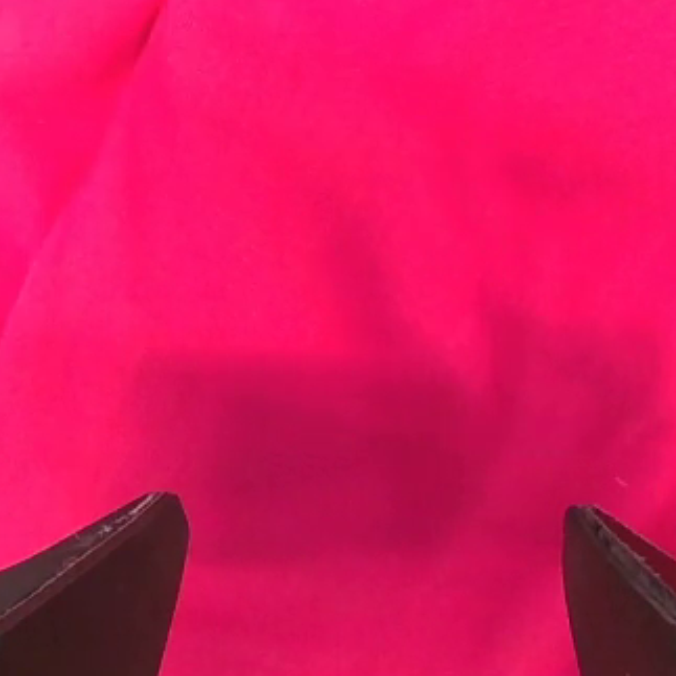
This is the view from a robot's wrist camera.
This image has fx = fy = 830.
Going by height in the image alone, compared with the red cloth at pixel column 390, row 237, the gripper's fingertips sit lower.
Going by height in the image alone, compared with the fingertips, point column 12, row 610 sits lower.
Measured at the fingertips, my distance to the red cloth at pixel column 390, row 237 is 5.4 centimeters.
